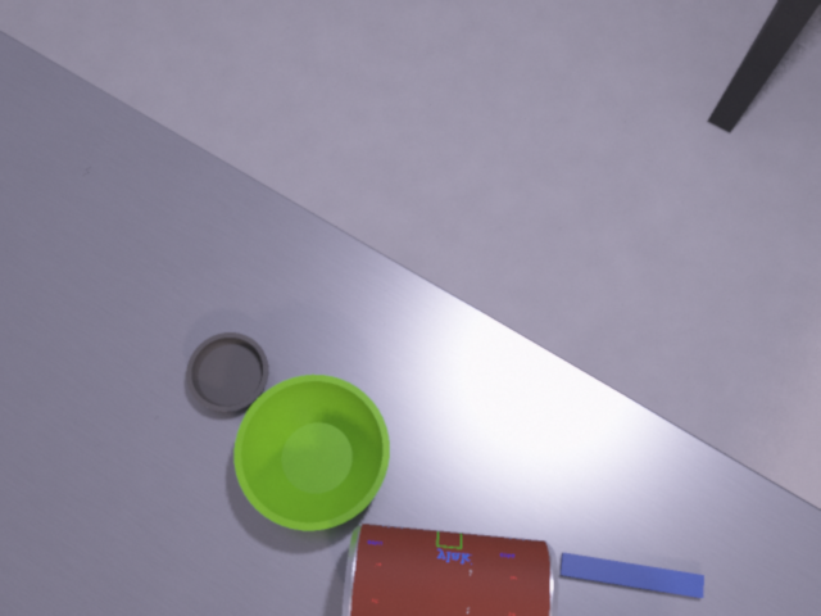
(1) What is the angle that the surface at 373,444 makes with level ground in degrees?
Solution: Approximately 57°.
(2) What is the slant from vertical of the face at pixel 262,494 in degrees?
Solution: Approximately 32°.
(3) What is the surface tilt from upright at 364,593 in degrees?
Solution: Approximately 76°.
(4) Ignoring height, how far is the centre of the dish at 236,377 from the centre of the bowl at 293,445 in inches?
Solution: Approximately 3 in.
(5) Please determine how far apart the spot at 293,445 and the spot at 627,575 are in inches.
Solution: Approximately 9 in.
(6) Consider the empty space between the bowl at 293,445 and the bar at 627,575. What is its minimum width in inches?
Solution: Approximately 5 in.
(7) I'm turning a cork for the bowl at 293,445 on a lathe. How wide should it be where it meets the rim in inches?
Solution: Approximately 4 in.
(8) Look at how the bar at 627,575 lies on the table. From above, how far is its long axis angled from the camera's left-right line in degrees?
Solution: Approximately 9°.
